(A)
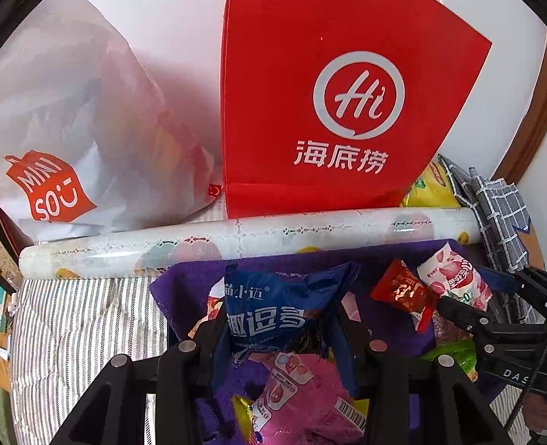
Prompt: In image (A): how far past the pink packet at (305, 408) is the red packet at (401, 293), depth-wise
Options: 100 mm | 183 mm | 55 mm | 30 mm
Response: 100 mm

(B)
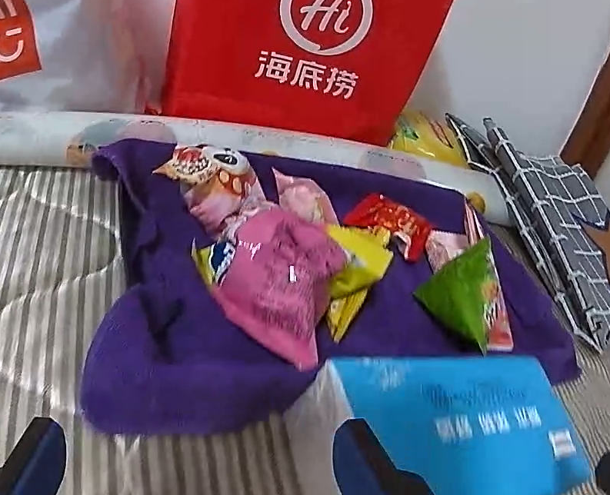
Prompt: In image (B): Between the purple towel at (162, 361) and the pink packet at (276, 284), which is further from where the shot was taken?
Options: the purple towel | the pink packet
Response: the pink packet

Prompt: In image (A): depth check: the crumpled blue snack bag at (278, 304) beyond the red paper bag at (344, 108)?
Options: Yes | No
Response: No

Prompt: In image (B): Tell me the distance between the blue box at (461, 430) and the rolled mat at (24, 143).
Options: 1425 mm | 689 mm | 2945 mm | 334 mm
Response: 334 mm

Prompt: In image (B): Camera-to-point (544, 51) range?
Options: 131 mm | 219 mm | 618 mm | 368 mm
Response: 618 mm

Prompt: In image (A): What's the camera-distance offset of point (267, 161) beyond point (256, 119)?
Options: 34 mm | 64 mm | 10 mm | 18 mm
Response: 34 mm

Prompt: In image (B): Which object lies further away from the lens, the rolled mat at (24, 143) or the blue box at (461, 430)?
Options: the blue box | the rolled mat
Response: the rolled mat

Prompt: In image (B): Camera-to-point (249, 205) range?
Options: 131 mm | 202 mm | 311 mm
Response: 311 mm

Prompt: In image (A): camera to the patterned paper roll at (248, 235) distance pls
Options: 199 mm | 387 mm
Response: 199 mm

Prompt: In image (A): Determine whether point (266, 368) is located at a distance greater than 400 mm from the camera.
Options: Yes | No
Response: No

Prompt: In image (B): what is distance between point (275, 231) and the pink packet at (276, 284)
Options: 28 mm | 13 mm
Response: 28 mm

